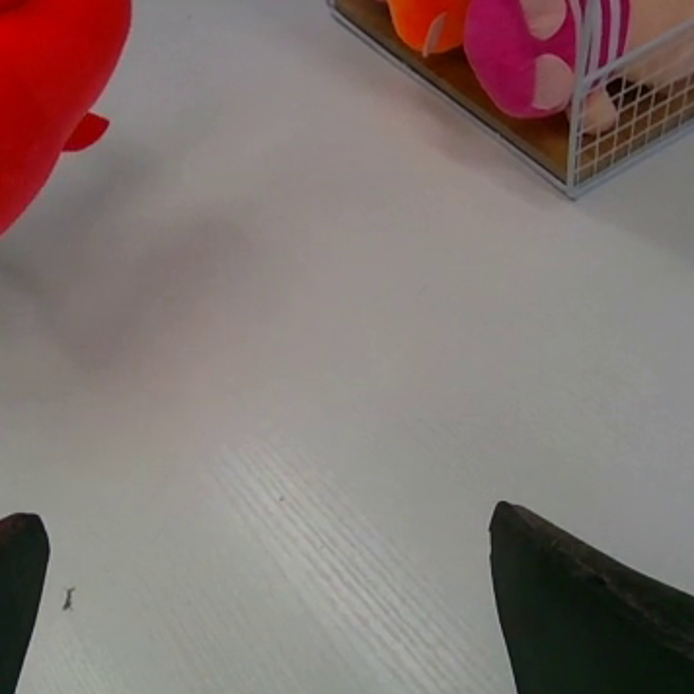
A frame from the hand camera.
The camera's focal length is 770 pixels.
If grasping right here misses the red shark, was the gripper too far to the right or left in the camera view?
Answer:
right
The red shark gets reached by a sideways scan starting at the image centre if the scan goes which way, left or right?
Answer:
left
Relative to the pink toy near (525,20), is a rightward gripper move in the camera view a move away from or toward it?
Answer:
toward
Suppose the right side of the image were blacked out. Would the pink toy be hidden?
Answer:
yes
